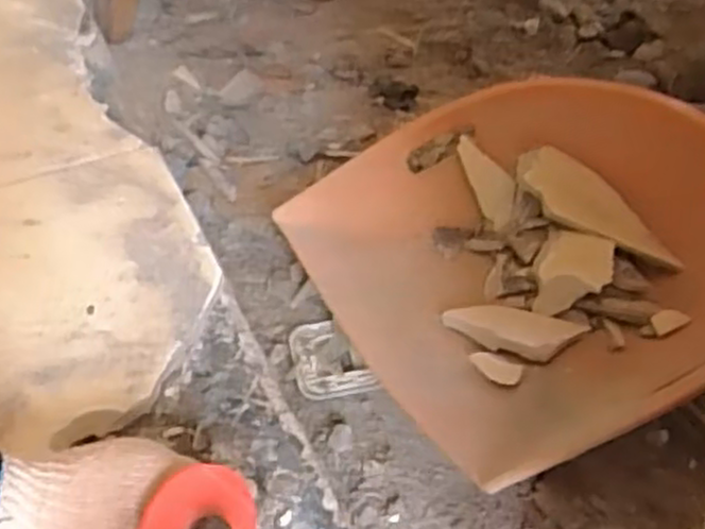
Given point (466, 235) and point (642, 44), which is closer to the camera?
point (466, 235)

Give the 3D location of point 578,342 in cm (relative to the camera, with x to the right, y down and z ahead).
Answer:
(21.0, 7.2, 73.3)

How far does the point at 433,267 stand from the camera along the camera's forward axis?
31.17 inches

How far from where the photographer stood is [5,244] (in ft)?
2.255

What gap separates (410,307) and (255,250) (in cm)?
19.2

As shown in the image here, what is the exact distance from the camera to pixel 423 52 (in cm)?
116.7

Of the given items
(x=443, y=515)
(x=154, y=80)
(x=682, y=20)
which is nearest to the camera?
(x=443, y=515)

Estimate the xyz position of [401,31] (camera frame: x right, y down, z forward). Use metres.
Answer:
(0.075, -0.352, 1.200)

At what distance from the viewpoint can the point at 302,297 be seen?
0.762 m

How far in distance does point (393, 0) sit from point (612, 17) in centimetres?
33.9

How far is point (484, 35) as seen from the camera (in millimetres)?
1201

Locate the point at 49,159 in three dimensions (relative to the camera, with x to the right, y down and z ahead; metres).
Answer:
(-0.290, -0.100, 0.771)

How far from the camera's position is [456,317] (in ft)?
2.398

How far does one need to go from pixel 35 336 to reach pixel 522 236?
473 mm

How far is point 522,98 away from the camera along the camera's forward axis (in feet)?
2.766

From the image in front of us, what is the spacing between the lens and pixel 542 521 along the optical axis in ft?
2.018

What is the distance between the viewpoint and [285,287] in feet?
2.540

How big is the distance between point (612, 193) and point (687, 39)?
516mm

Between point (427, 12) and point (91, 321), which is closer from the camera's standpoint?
point (91, 321)

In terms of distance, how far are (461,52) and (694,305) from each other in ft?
1.782

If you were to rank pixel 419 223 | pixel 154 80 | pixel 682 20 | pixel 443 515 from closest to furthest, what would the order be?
pixel 443 515
pixel 419 223
pixel 154 80
pixel 682 20

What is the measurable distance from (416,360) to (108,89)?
1.544 feet
